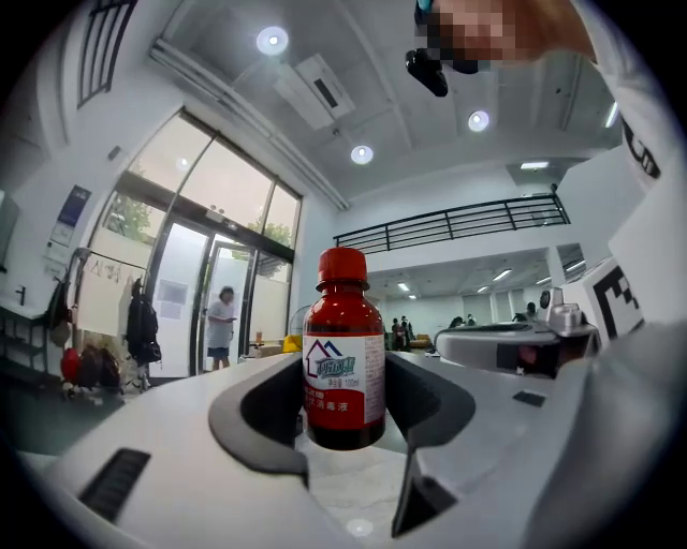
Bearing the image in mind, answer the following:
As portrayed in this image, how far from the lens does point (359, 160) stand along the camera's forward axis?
11.362ft

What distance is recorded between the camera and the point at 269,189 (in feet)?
10.778

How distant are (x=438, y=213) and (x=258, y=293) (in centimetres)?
426.1

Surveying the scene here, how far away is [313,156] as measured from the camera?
406.7 cm

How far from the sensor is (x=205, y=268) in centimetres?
205.5

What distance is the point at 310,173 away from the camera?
3.687 metres

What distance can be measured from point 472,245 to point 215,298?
4838 mm

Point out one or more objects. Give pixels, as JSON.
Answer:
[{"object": "bottle", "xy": [344, 365]}]

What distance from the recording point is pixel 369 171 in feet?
15.140

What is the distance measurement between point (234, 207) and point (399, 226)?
3706mm

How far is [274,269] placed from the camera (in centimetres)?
323.9

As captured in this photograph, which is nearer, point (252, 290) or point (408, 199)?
point (252, 290)

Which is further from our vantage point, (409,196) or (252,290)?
(409,196)

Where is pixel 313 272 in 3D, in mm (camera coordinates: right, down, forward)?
(-656, -2, 3821)

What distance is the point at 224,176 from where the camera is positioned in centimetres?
234.1

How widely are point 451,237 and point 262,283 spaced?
4.132 m

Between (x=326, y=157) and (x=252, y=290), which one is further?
(x=326, y=157)

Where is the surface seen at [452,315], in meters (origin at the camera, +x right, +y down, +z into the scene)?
(4.966, 1.924, 6.298)
